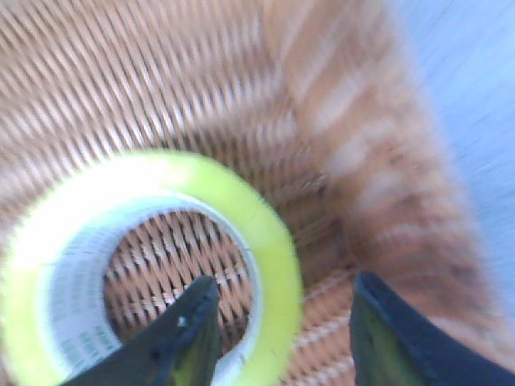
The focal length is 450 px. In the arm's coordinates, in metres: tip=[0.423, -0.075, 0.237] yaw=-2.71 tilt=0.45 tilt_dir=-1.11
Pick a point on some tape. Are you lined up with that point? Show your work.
Tape: pixel (56, 332)
Spot straight below the gripper: (279, 299)
Error right in the image ≈ -0.086 m
Error up in the image ≈ -0.015 m
Image right, in the arm's axes = (cos(yaw), sin(yaw)) = (cos(-2.71), sin(-2.71)) = (-0.908, -0.418)
Image up, in the arm's axes = (-sin(yaw), cos(yaw)) = (0.418, -0.908)
Move = error right × image right + error up × image up = -0.086 × (-0.908, -0.418) + (-0.015) × (0.418, -0.908) = (0.072, 0.050) m
New position = tip + move = (0.423, -0.075) + (0.072, 0.050) = (0.495, -0.025) m
Distance to move = √(0.072² + 0.050²) = 0.088 m
Lined up (within 0.02 m)? 0.088 ≥ 0.02, so no
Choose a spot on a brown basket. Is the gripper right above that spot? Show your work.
Brown basket: pixel (293, 91)
Spot straight below the gripper: (279, 299)
Error right in the image ≈ 0.004 m
Error up in the image ≈ 0.099 m
Image right, in the arm's axes = (cos(yaw), sin(yaw)) = (cos(-2.71), sin(-2.71)) = (-0.908, -0.418)
Image up, in the arm's axes = (-sin(yaw), cos(yaw)) = (0.418, -0.908)
Move = error right × image right + error up × image up = 0.004 × (-0.908, -0.418) + 0.099 × (0.418, -0.908) = (0.038, -0.092) m
New position = tip + move = (0.423, -0.075) + (0.038, -0.092) = (0.461, -0.167) m
Distance to move = √(0.038² + (-0.092)²) = 0.100 m
Lined up (within 0.02 m)? 0.100 ≥ 0.02, so no
